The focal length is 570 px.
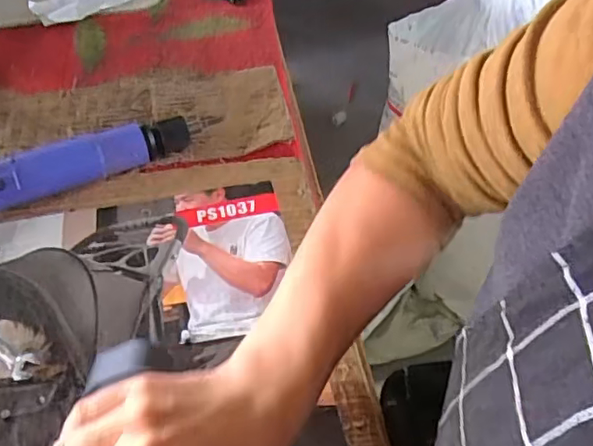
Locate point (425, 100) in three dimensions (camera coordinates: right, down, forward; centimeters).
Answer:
(7.6, -7.3, 34.5)

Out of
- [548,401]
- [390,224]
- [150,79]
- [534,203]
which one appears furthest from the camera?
[150,79]

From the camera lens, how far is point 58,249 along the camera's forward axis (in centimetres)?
46.5

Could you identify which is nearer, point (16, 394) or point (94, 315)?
point (16, 394)

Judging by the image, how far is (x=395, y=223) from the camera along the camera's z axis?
13.67 inches

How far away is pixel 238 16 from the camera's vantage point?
28.81 inches

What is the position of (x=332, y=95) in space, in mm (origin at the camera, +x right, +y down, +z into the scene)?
(122, -442, 1981)

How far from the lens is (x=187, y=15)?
723mm

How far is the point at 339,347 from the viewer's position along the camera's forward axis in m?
0.33

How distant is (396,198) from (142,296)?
21.5cm

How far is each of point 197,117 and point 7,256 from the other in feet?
0.74

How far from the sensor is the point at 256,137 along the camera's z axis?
1.817 feet

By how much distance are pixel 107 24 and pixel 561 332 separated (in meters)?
0.66

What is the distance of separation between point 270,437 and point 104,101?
42.8cm

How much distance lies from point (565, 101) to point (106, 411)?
256 millimetres

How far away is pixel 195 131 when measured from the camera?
0.55m

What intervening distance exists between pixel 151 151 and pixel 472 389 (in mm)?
364

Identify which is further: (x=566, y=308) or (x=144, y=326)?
(x=144, y=326)

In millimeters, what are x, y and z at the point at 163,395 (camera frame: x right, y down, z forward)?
(-65, 83, 281)

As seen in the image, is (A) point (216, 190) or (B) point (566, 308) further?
(A) point (216, 190)

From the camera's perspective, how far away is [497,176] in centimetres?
31.0

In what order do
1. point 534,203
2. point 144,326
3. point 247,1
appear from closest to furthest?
point 534,203
point 144,326
point 247,1

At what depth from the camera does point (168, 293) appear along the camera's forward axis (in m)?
0.44
